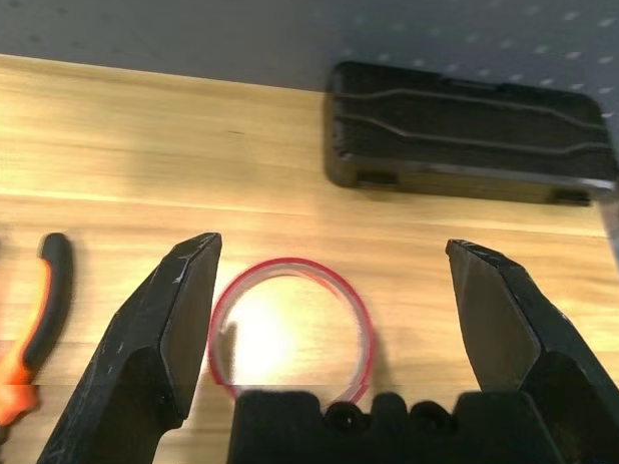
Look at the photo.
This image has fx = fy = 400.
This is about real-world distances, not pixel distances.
The Euclidean distance from the point at (x=575, y=304) to the point at (x=36, y=147) measures 0.355 m.
Of the point at (x=596, y=98) and the point at (x=575, y=304), the one in front from the camera's view is the point at (x=575, y=304).
The point at (x=571, y=29) is at a depth of 0.247 m.
The picture puts the point at (x=430, y=392) at a depth of 0.219 m.
The point at (x=506, y=14) is at a depth of 0.235 m.
The z-distance from the camera to the point at (x=36, y=147) is 0.237 m.
